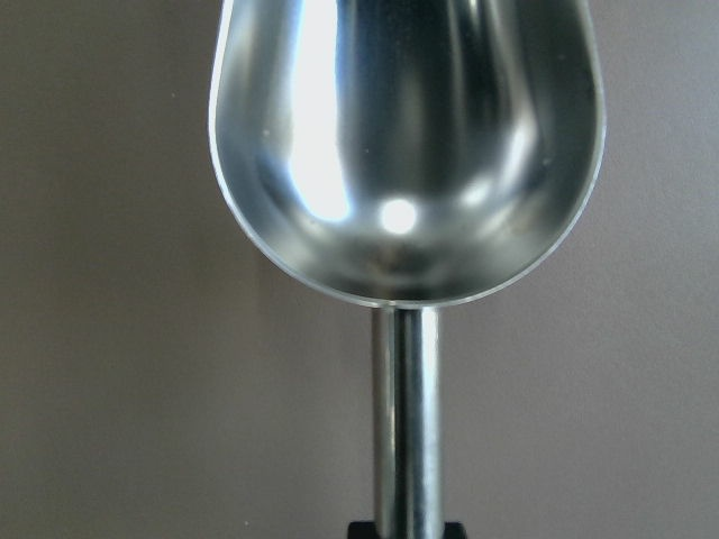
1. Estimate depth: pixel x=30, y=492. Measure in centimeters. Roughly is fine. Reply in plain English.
Pixel x=30, y=492 is at a depth of 22 centimeters.
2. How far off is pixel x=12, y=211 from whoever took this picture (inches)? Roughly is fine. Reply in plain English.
Pixel x=12, y=211 lies at roughly 8 inches from the camera.
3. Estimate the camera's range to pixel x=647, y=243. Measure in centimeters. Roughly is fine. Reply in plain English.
Pixel x=647, y=243 lies at roughly 22 centimeters from the camera.
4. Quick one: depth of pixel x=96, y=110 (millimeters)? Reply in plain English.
Pixel x=96, y=110 is at a depth of 203 millimeters.
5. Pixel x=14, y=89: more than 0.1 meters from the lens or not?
yes
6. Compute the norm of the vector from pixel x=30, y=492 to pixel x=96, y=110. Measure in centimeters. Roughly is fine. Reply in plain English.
The Euclidean distance from pixel x=30, y=492 to pixel x=96, y=110 measures 16 centimeters.
